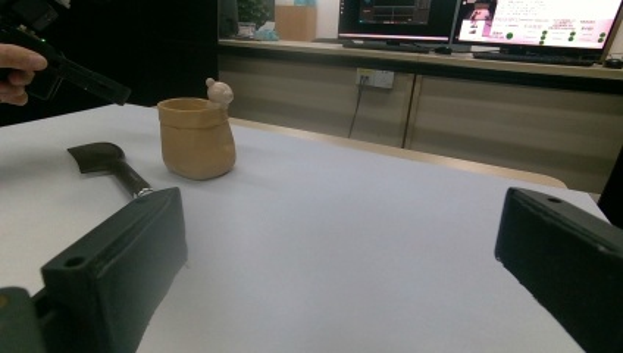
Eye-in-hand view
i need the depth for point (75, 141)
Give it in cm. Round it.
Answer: 45 cm.
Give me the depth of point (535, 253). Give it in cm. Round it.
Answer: 8 cm.
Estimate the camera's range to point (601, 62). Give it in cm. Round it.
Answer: 133 cm.
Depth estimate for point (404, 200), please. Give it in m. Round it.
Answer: 0.34 m.
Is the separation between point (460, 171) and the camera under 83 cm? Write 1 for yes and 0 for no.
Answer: 1
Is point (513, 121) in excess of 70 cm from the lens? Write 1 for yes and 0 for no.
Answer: 1
